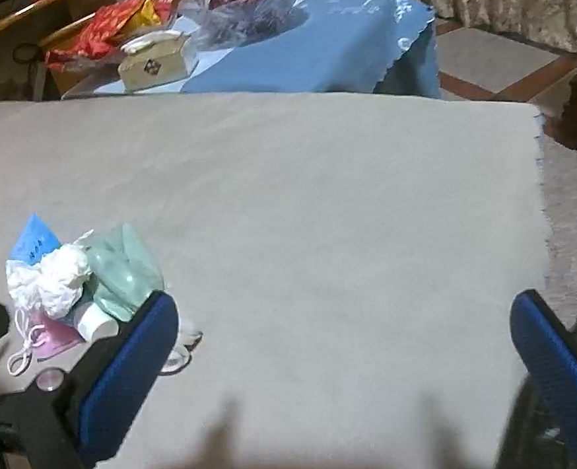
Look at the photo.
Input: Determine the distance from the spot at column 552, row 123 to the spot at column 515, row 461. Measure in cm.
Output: 132.9 cm.
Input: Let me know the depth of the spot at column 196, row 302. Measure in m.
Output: 0.286 m.
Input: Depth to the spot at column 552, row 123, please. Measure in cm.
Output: 110.9 cm.
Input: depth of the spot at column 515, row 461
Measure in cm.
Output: 14.2 cm.
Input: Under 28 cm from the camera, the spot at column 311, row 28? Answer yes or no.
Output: No.
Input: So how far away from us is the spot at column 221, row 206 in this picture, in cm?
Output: 35.6 cm.
